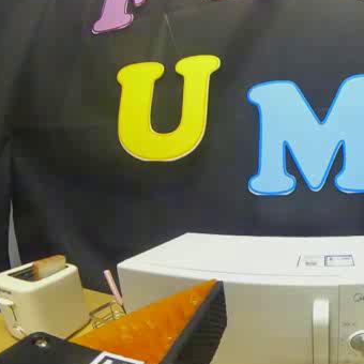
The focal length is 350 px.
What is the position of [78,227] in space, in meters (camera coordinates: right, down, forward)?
(-0.322, 0.158, 1.030)

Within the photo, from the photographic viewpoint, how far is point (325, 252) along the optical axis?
532 mm

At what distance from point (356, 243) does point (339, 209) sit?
0.17 meters

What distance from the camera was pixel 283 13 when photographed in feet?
2.53

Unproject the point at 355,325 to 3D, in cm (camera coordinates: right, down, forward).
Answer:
(20.4, 22.2, 38.1)

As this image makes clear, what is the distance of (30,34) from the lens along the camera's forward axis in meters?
1.12

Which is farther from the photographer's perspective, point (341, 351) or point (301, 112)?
point (301, 112)

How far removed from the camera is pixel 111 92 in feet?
3.27

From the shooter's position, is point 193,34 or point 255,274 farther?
point 193,34

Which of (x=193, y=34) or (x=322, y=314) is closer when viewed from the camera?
(x=322, y=314)

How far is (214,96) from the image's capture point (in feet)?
2.80

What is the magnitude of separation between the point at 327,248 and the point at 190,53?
0.67 metres

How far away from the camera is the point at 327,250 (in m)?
0.55

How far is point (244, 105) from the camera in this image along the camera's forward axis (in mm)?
814

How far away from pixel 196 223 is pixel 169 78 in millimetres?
437

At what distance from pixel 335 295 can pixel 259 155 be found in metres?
0.47

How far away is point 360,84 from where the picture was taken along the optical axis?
68.1 centimetres

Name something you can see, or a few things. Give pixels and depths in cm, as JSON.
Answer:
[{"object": "toaster", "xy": [39, 297], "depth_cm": 61.8}, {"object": "white microwave", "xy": [261, 309], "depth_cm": 43.3}]
